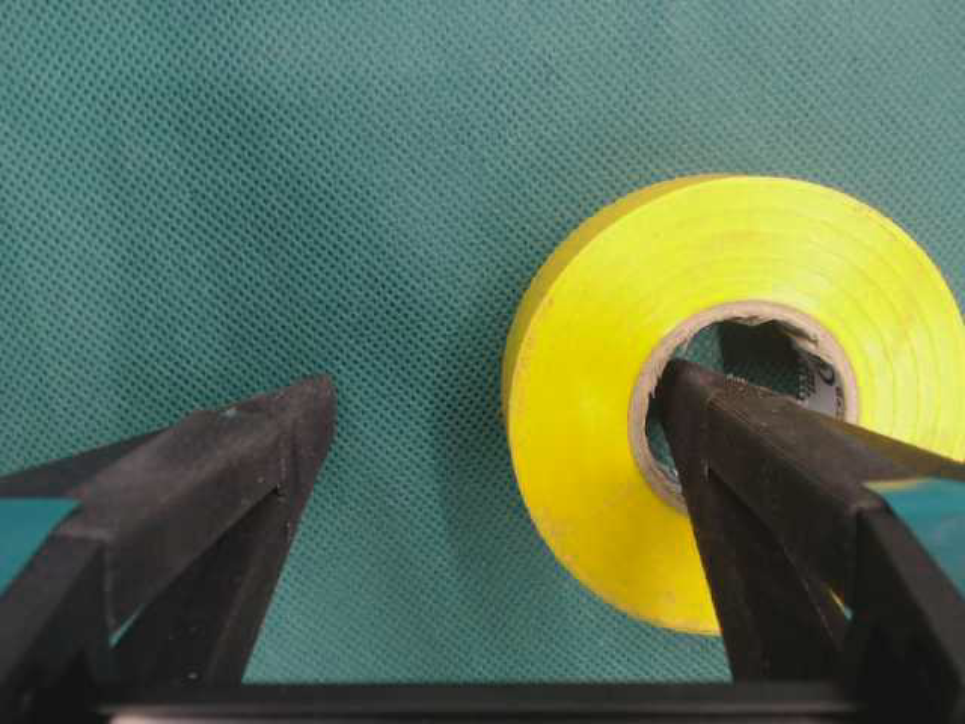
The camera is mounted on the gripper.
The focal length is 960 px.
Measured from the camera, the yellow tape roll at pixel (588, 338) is 0.138 m away.
